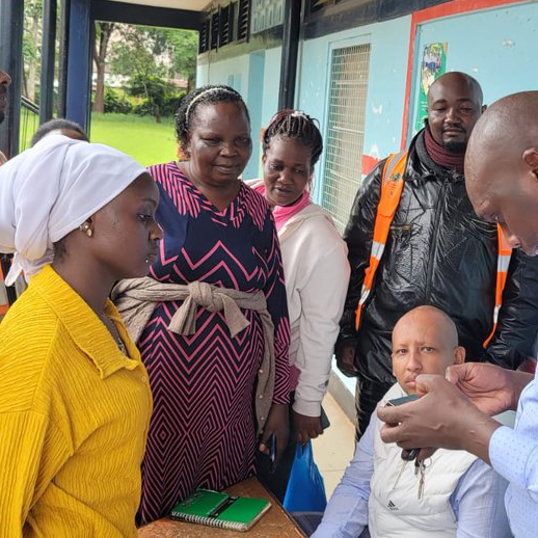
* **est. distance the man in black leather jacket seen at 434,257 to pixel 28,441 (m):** 1.38
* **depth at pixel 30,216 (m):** 1.54
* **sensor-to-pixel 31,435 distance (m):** 1.40
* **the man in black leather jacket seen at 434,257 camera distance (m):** 2.56
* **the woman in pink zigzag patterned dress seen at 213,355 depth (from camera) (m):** 2.16
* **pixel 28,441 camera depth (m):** 1.40
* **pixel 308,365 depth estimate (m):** 2.52
